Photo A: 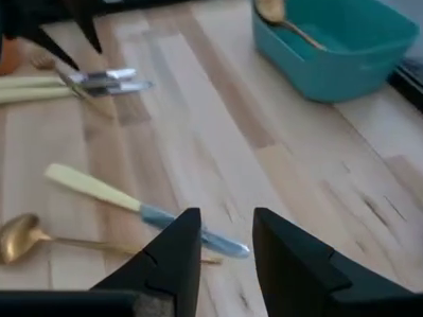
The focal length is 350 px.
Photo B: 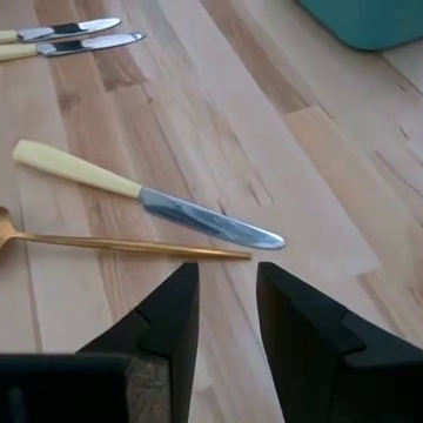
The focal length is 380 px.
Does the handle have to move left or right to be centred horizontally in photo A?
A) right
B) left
A)
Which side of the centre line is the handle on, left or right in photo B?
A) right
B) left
B)
